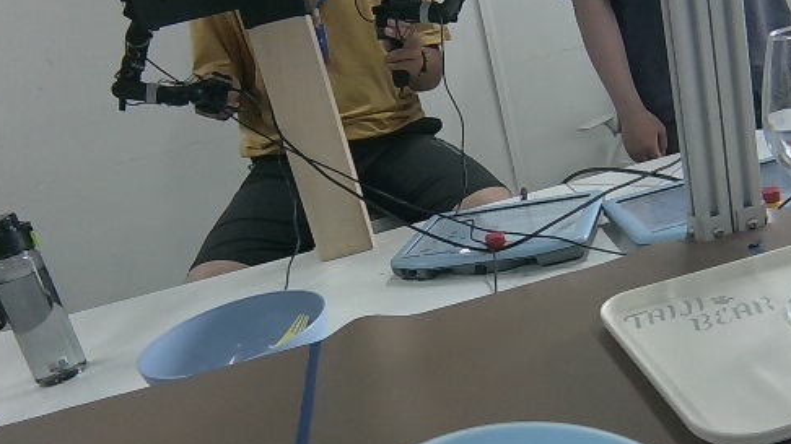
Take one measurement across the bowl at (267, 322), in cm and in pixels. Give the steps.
Physical size ≈ 19.5 cm
Edges: (139, 360), (325, 306)
Apparent size = √((325 − 139)² + (360 − 306)²) = 194 px
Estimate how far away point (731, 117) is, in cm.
65.6
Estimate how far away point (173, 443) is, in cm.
57.6
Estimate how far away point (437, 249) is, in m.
1.111
